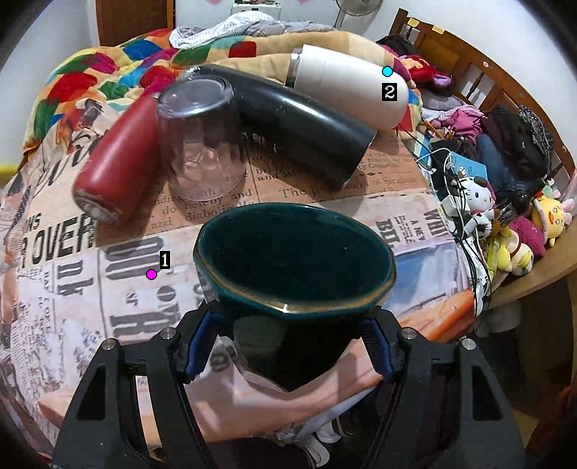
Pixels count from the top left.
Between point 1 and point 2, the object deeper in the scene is point 2.
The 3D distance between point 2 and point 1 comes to 307mm.
